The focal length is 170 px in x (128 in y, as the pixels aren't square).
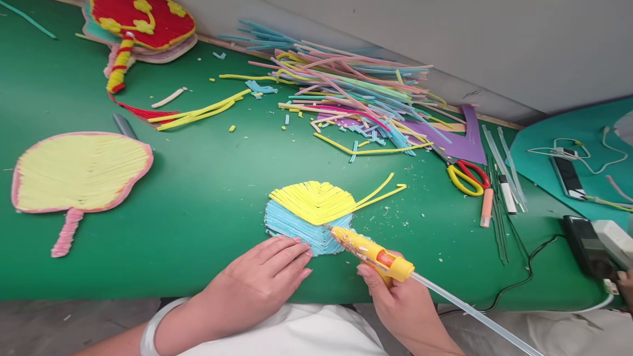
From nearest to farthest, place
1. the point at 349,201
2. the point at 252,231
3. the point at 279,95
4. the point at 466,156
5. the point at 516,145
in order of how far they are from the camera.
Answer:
the point at 252,231, the point at 349,201, the point at 279,95, the point at 466,156, the point at 516,145

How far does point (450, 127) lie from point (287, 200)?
49.4 cm

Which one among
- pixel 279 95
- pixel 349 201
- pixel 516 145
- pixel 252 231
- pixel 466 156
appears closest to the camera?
pixel 252 231

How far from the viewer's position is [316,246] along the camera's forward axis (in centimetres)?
25.2

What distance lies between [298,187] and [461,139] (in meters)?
0.470

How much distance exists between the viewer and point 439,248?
12.53 inches

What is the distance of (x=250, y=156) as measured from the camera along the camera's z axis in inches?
11.36

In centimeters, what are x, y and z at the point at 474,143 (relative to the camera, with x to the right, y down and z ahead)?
(41.1, -11.9, 47.9)

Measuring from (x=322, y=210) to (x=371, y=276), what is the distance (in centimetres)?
12.5

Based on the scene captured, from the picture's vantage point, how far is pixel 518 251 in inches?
14.79

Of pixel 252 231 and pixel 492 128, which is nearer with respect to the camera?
pixel 252 231

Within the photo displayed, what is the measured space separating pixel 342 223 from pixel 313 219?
0.163ft

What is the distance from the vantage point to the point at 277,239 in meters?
0.229

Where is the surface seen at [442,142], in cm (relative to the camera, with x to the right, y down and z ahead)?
(30.5, -11.2, 44.2)

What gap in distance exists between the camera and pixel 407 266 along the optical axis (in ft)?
0.578

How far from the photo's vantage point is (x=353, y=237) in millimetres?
219

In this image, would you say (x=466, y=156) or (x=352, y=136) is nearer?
(x=352, y=136)

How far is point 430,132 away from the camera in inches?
17.58

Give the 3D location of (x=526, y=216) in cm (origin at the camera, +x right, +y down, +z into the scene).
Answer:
(48.6, 12.1, 42.4)

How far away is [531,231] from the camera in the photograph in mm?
408

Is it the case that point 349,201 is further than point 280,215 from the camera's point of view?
Yes

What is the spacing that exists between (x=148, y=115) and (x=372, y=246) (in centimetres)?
41.1

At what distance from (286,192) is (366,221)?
152 millimetres
